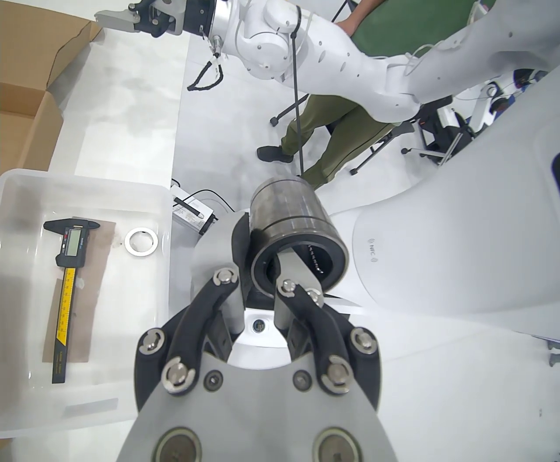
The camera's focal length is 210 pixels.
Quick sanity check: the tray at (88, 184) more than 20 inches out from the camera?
No.

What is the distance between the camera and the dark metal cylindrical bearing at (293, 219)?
11.5 centimeters.

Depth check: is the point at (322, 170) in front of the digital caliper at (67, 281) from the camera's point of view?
No.

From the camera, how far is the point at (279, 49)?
31.1 centimeters.

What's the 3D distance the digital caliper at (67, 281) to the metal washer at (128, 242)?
9.9 centimeters.

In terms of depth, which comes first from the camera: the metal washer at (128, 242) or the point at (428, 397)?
The metal washer at (128, 242).

